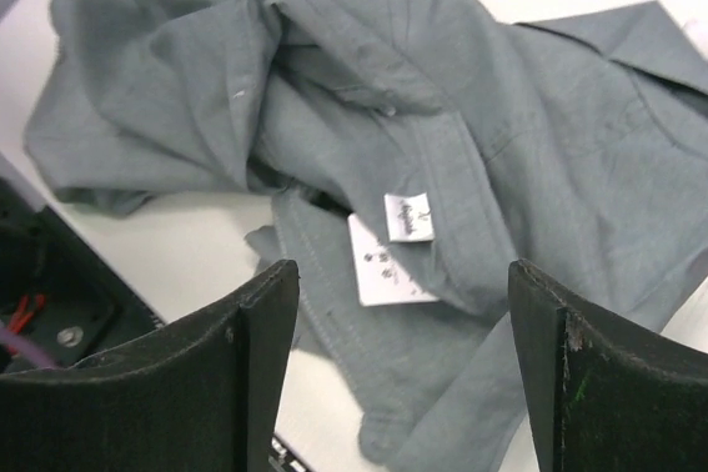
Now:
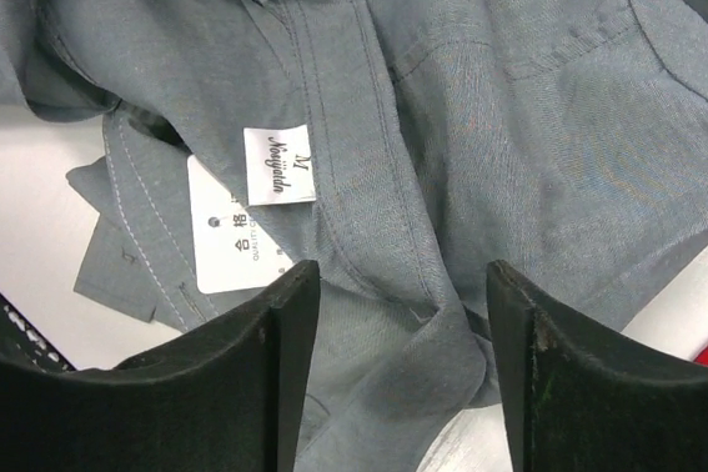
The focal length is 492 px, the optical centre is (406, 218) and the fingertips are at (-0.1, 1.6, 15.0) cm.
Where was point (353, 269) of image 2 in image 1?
[460, 286]
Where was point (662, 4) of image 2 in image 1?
[667, 105]
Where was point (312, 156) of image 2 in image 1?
[430, 211]
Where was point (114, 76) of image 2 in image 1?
[302, 163]
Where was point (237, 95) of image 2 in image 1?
[378, 172]
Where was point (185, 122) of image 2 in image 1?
[350, 190]
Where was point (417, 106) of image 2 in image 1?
[502, 177]
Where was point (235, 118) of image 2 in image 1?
[378, 187]
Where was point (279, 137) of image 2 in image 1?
[406, 201]
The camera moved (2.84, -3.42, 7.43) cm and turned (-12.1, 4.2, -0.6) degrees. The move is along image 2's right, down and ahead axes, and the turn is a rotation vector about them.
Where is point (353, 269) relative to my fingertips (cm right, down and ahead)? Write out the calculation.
Same point in image 1: (460, 286)
Lens distortion: small
Corrected for the turn = (460, 286) rotated by (12.1, -4.2, 0.6) degrees = (423, 182)
Parallax in y = 182 − 269 = -87 px
Pixels from centre = 182 − 218 = -36 px
Depth = (focal length × move down − pixels from centre × move ahead) ÷ parallax = (492 × (-3.42) − (-36) × 7.43) ÷ (-87) = (-1682.64 − (-267.48)) ÷ (-87) = -1415.16 ÷ (-87) = 16.3 cm
Right of the camera = (x − centre x) × depth ÷ focal length = (353 − 406) × 16.3 ÷ 492 = -1.8 cm
Down from the camera = (y − centre y) × depth ÷ focal length = (269 − 218) × 16.3 ÷ 492 = 1.7 cm
Offset = (right, down, depth) − fingertips = (-1.8, 1.7, 16.3) − (-0.1, 1.6, 15.0) = (-1.7, 0.1, 1.3) cm
Is that point where the fingertips would close? maybe
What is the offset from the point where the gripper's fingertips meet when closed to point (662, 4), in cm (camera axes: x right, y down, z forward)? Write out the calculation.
Same point in image 1: (667, 105)
Lens distortion: small
Corrected for the turn = (667, 105) rotated by (12.1, -4.2, 0.6) degrees = (641, -2)
Parallax in x = 641 − 662 = -21 px
Pixels from centre = 641 − 406 = 235 px
Depth = (focal length × move right − pixels from centre × move ahead) ÷ parallax = (492 × 2.84 − 235 × 7.43) ÷ (-21) = (1397.28 − 1746.05) ÷ (-21) = -348.77 ÷ (-21) = 16.6 cm
Right of the camera ≈ 8.7 cm
Down from the camera ≈ -7.4 cm
Offset = (right, down, depth) − fingertips = (8.7, -7.4, 16.6) − (-0.1, 1.6, 15.0) = (8.8, -9.0, 1.6) cm
Is that point where the fingertips would close? no
